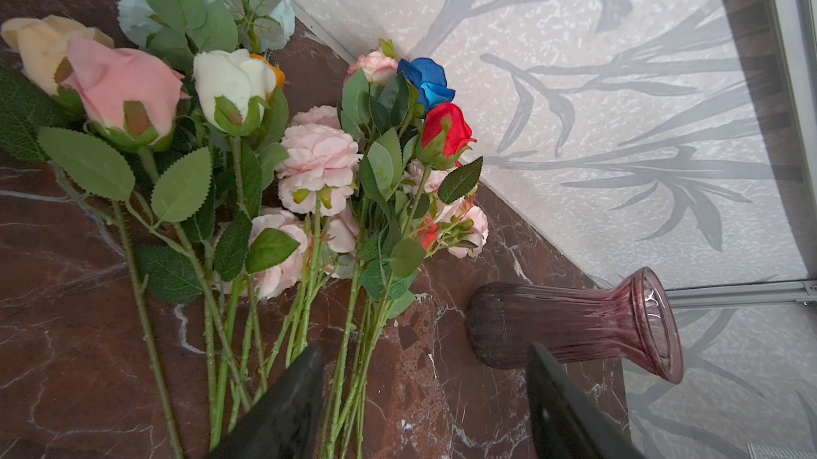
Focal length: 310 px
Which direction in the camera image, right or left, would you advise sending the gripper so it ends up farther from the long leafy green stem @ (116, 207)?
Right

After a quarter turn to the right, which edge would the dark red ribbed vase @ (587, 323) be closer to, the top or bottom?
Bottom

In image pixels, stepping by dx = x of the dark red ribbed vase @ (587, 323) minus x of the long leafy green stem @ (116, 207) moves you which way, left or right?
Right

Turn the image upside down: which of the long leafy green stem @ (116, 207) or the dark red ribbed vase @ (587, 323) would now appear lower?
The long leafy green stem

